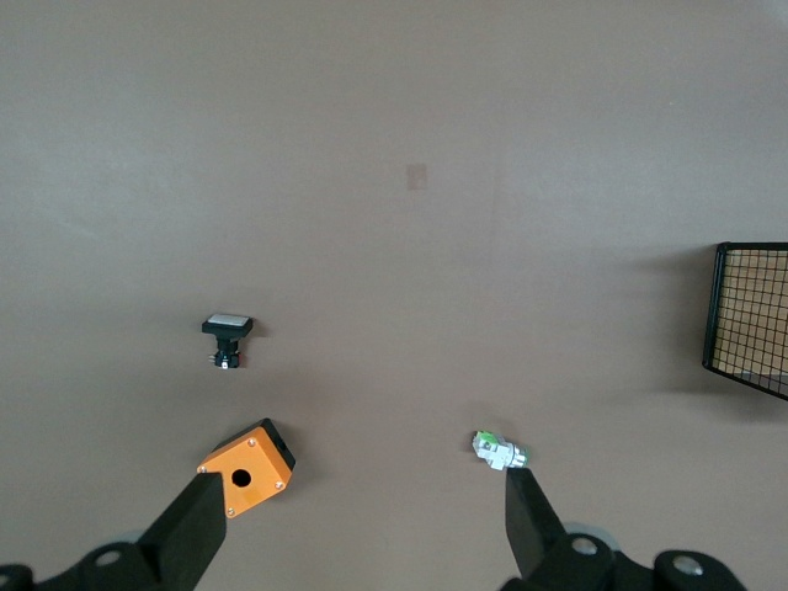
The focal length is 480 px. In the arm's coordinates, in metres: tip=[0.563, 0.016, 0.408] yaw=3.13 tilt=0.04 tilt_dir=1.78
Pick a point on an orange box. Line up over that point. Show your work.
Orange box: at (246, 467)
Where the gripper would land: (386, 307)
Offset right in the picture ≈ -0.159 m
Offset up in the picture ≈ -0.167 m
Picture right, in the arm's axes = (cos(yaw), sin(yaw)) = (cos(3.13), sin(3.13)) = (-1.000, 0.012)
Picture up, in the arm's axes = (-sin(yaw), cos(yaw)) = (-0.012, -1.000)
Move = offset right · picture right + offset up · picture up = -0.159 · (-1.000, 0.012) + (-0.167) · (-0.012, -1.000) = (0.161, 0.165) m
Goal = tip + move = (0.563, 0.016) + (0.161, 0.165) = (0.724, 0.181) m
Distance to move = √(0.161² + 0.165²) = 0.231 m
Lined up to begin with (within 0.02 m)? 0.231 ≥ 0.02, so no
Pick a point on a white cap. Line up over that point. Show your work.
White cap: at (228, 336)
Where the gripper would land: (386, 307)
Offset right in the picture ≈ -0.182 m
Offset up in the picture ≈ -0.025 m
Picture right, in the arm's axes = (cos(yaw), sin(yaw)) = (cos(3.13), sin(3.13)) = (-1.000, 0.012)
Picture up, in the arm's axes = (-sin(yaw), cos(yaw)) = (-0.012, -1.000)
Move = offset right · picture right + offset up · picture up = -0.182 · (-1.000, 0.012) + (-0.025) · (-0.012, -1.000) = (0.182, 0.023) m
Goal = tip + move = (0.563, 0.016) + (0.182, 0.023) = (0.745, 0.039) m
Distance to move = √(0.182² + 0.023²) = 0.183 m
Lined up to begin with (within 0.02 m)? 0.183 ≥ 0.02, so no
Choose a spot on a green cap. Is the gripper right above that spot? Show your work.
Green cap: at (499, 450)
Where the gripper would land: (386, 307)
Offset right in the picture ≈ 0.131 m
Offset up in the picture ≈ -0.170 m
Picture right, in the arm's axes = (cos(yaw), sin(yaw)) = (cos(3.13), sin(3.13)) = (-1.000, 0.012)
Picture up, in the arm's axes = (-sin(yaw), cos(yaw)) = (-0.012, -1.000)
Move = offset right · picture right + offset up · picture up = 0.131 · (-1.000, 0.012) + (-0.170) · (-0.012, -1.000) = (-0.129, 0.172) m
Goal = tip + move = (0.563, 0.016) + (-0.129, 0.172) = (0.434, 0.188) m
Distance to move = √((-0.129)² + 0.172²) = 0.215 m
Lined up (within 0.02 m)? 0.215 ≥ 0.02, so no
